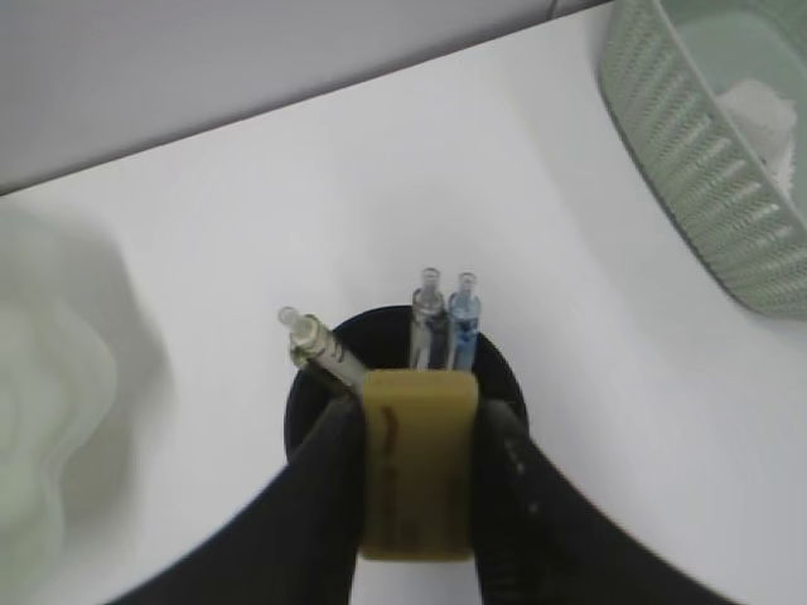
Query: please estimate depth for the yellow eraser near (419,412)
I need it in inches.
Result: ~4.3 in
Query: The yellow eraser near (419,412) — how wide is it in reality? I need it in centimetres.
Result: ~1.8 cm
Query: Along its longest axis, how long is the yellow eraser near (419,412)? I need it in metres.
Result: ~0.033 m
